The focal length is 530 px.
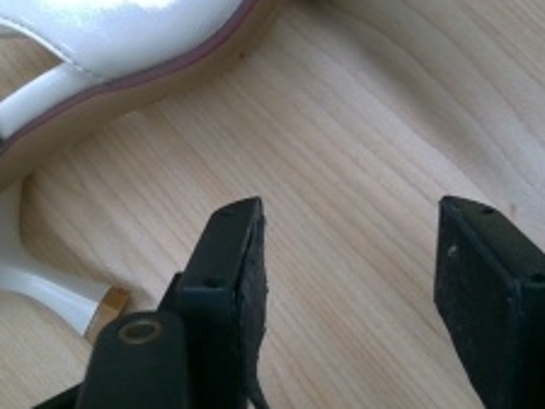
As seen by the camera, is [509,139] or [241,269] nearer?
[241,269]

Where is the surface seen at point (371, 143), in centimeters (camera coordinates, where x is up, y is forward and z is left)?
(2.1, 17.7, -3.4)

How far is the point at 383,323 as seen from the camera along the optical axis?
172 mm

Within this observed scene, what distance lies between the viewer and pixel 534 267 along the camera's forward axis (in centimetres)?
7.4

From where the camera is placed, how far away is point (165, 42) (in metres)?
0.12

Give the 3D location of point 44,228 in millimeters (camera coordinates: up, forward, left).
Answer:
(-8, 181, 76)

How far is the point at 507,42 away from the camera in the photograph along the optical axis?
17.7 centimetres

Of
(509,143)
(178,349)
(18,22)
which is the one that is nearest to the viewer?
(178,349)

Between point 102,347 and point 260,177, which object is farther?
point 260,177

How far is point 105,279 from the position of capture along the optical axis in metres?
0.18

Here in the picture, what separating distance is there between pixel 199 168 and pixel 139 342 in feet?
0.38

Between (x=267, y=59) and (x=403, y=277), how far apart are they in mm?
87

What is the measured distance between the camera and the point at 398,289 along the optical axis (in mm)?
173

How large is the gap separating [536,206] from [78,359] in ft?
0.53

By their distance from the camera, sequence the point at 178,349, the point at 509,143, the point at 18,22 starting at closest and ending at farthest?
the point at 178,349 → the point at 18,22 → the point at 509,143

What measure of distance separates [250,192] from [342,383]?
7.0 cm

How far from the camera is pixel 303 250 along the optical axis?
6.91 inches

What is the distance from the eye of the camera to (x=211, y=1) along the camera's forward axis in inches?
4.57

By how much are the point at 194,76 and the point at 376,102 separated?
0.07 metres

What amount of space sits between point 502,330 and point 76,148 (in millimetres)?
153

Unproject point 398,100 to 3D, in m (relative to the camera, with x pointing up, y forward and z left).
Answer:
(0.036, 0.178, -0.043)

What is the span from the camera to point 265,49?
18.2cm

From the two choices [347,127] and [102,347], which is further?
[347,127]
